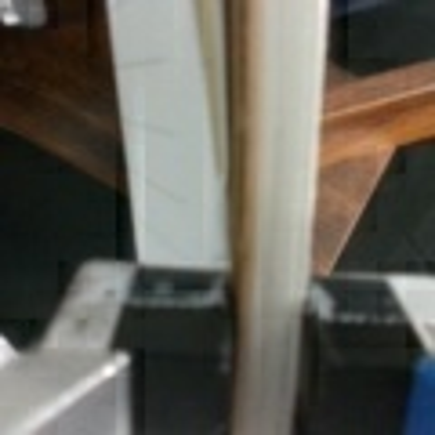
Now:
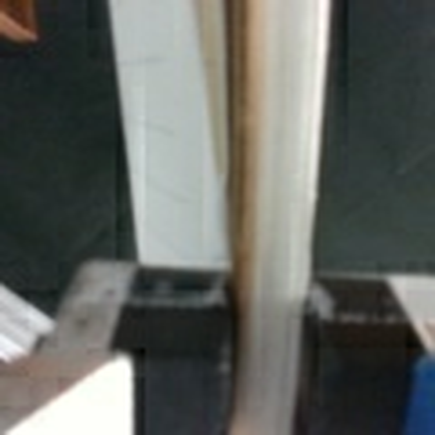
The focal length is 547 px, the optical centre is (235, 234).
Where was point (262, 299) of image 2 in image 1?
moved
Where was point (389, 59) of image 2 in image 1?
out of view
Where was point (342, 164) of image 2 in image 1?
out of view
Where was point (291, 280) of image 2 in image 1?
moved
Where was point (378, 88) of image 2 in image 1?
out of view
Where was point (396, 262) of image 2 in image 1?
out of view
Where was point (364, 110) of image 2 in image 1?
out of view
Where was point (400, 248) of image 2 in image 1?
out of view
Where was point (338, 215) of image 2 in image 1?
out of view
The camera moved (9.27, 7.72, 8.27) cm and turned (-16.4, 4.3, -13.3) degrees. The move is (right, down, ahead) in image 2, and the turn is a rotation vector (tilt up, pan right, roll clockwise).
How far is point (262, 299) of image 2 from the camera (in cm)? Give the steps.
In image 1: it moved, so can't triangulate
Depth ≈ 6.3 cm
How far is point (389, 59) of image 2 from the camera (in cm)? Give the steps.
In image 1: out of view, so can't triangulate
Depth ≈ 53.2 cm
